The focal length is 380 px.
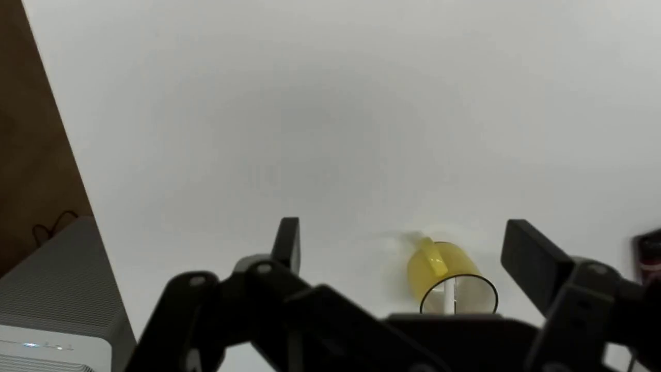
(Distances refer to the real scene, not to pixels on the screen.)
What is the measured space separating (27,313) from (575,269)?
127.6 cm

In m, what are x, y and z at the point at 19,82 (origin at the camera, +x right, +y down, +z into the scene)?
(-1.020, -0.345, 1.240)

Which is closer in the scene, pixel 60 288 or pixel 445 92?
pixel 445 92

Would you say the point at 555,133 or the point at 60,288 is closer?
the point at 555,133

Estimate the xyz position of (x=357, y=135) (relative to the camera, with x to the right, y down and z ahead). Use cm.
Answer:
(3.0, -6.3, 45.7)

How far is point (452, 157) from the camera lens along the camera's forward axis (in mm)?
474

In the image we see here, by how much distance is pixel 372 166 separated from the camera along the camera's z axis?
1.554 feet

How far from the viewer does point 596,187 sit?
0.501 meters

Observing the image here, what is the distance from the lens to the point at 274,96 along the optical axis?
17.06 inches

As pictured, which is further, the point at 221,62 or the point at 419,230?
the point at 419,230

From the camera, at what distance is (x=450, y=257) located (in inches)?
18.92

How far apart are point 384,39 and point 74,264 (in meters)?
1.211

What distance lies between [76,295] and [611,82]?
1.284m

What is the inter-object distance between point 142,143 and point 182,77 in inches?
3.74

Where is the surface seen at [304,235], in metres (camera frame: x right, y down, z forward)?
(-0.037, 0.064, 0.510)

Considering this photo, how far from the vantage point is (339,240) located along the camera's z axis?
51.6cm

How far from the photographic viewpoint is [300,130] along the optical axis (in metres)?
0.451

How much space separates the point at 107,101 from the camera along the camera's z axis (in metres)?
0.427

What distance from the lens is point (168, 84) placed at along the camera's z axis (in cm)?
42.3

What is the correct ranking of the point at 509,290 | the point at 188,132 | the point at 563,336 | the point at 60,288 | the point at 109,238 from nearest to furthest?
1. the point at 563,336
2. the point at 188,132
3. the point at 109,238
4. the point at 509,290
5. the point at 60,288

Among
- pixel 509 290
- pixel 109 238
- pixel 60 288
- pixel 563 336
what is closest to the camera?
pixel 563 336

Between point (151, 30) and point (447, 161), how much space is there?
0.369 meters

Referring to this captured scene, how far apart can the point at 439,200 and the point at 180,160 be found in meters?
0.331
